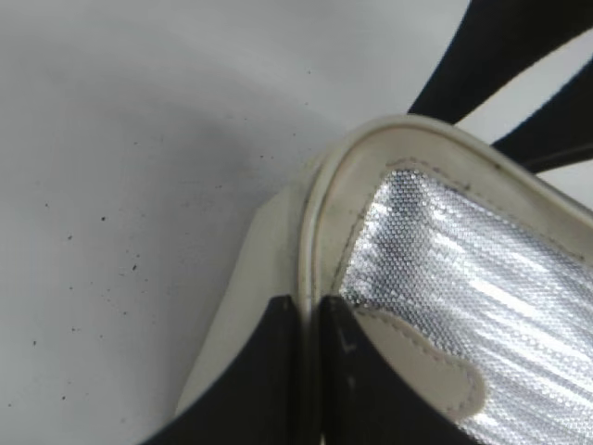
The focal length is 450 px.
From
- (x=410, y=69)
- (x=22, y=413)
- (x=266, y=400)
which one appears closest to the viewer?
(x=266, y=400)

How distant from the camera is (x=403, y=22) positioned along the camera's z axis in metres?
0.30

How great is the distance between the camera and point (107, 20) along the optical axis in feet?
0.92

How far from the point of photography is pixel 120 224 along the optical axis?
0.876 feet

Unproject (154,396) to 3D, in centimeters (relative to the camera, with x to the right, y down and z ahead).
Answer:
(-8.0, 10.6, 25.8)

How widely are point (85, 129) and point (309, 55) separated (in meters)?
0.14

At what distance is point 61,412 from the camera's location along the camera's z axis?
25.2cm

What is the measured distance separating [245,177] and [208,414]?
21.6 centimetres

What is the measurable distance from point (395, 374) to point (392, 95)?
0.790 feet

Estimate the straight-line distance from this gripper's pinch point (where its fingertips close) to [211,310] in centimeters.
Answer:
15.8

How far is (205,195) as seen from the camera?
10.81 inches

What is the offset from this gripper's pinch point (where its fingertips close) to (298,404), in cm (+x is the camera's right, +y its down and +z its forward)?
(-0.2, 0.9, -1.7)

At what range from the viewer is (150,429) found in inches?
10.07

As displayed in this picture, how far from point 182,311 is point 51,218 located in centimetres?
9.2

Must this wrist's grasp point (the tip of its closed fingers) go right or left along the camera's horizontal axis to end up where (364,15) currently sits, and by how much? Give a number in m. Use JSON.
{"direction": "right", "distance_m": 0.042}

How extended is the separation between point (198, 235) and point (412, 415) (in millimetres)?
216

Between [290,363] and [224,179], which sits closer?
[290,363]

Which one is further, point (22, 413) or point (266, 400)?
point (22, 413)

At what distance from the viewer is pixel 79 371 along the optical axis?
255 mm

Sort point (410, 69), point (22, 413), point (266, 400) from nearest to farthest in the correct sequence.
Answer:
1. point (266, 400)
2. point (22, 413)
3. point (410, 69)

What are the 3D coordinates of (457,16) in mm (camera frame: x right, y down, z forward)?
(108, -129, 310)

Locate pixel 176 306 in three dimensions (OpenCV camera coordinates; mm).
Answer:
(-70, 58, 265)

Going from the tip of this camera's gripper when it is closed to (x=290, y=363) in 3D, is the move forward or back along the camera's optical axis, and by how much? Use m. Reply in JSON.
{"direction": "back", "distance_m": 0.027}

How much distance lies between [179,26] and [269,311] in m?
0.23

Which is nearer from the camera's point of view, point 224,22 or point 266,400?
point 266,400

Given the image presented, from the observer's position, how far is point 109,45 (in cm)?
27.8

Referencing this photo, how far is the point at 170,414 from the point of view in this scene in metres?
0.26
